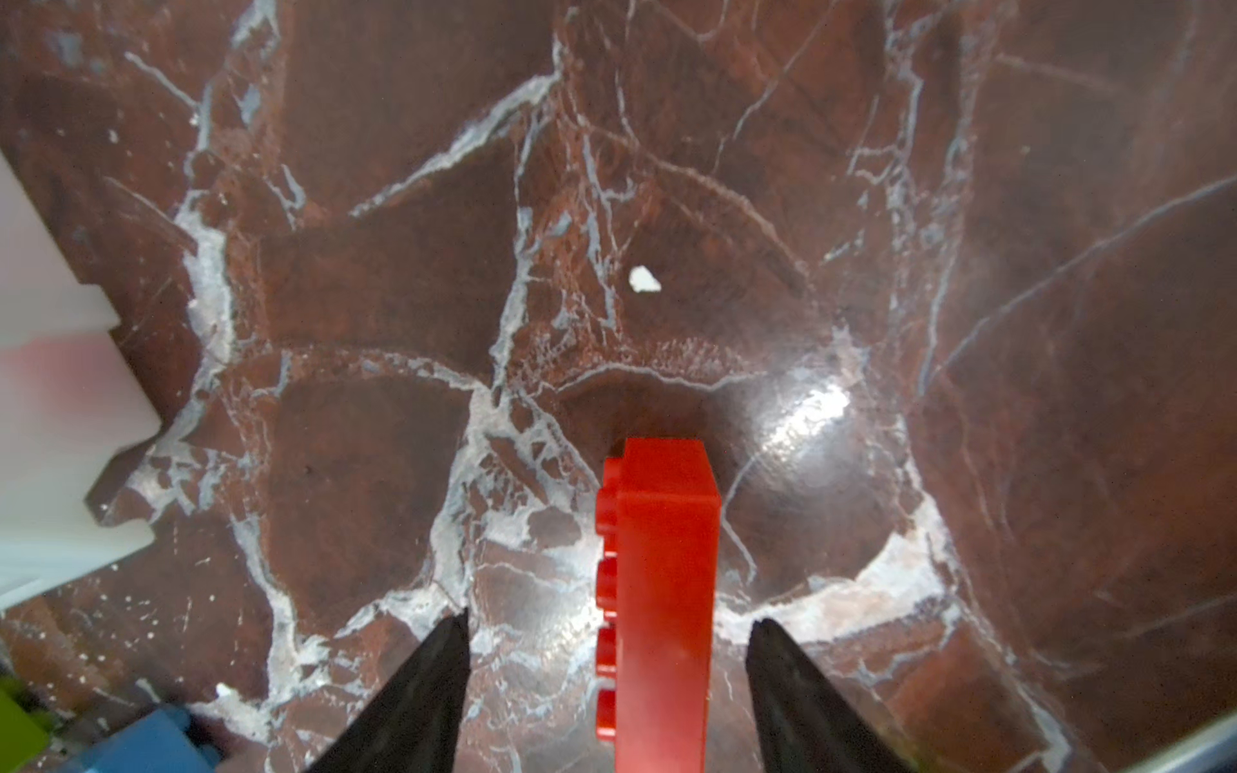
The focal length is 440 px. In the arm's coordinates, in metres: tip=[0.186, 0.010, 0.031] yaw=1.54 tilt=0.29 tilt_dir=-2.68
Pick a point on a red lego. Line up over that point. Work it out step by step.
Red lego: pixel (659, 503)
Spot straight below the gripper: (597, 634)
Offset right in the picture ≈ 0.012 m
Offset up in the picture ≈ 0.032 m
Picture right, in the arm's axes = (cos(yaw), sin(yaw)) = (cos(1.54), sin(1.54)) = (0.031, 1.000)
Picture up, in the arm's axes = (-sin(yaw), cos(yaw)) = (-1.000, 0.031)
Move = offset right · picture right + offset up · picture up = 0.012 · (0.031, 1.000) + 0.032 · (-1.000, 0.031) = (-0.032, 0.013) m
Goal = tip + move = (0.186, 0.010) + (-0.032, 0.013) = (0.154, 0.023) m
Length of the move = √((-0.032)² + 0.013²) = 0.035 m
Lined up already (within 0.02 m)? 0.035 ≥ 0.02, so no
